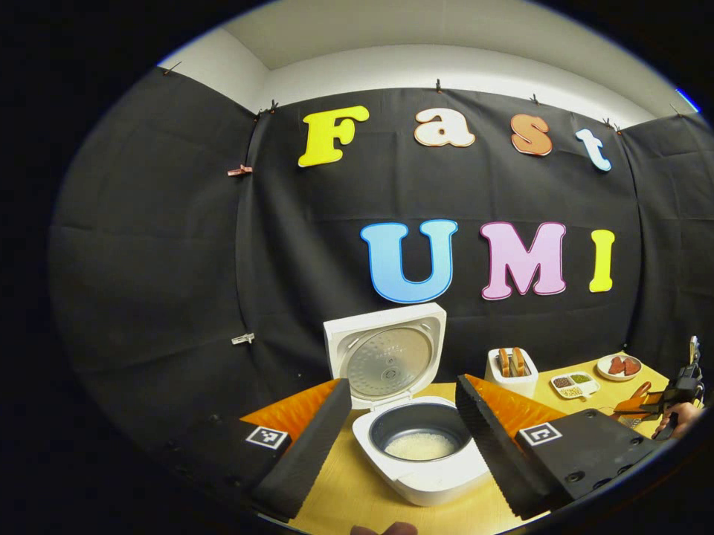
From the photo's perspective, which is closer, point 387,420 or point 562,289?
point 387,420

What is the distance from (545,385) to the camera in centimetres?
51.1

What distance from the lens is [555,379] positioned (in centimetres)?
51.2

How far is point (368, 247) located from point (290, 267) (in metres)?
0.30

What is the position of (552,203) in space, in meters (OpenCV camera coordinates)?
(0.718, -0.286, 0.635)

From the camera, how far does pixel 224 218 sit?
0.81 metres

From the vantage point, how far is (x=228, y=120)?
28.84 inches

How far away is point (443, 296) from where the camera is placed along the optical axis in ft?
2.55

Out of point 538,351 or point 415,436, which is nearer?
point 415,436

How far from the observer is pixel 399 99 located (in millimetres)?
766

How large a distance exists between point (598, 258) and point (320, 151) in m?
1.24

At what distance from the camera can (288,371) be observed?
89.4 centimetres

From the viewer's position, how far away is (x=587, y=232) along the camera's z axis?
58.8 cm

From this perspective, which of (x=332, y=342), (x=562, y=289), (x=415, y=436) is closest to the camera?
(x=332, y=342)

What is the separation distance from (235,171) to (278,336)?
783mm

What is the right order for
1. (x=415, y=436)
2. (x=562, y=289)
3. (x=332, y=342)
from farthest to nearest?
(x=562, y=289), (x=415, y=436), (x=332, y=342)

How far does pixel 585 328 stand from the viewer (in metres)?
0.60

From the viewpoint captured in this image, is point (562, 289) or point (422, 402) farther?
point (562, 289)

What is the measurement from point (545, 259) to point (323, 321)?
86.7 centimetres

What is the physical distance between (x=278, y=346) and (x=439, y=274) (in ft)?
2.31

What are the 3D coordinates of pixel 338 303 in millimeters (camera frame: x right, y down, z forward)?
(-70, 146, 846)

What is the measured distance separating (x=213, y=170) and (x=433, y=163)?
83.6 cm

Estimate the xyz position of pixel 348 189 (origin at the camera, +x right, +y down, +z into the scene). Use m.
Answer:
(-0.039, -0.325, 0.829)
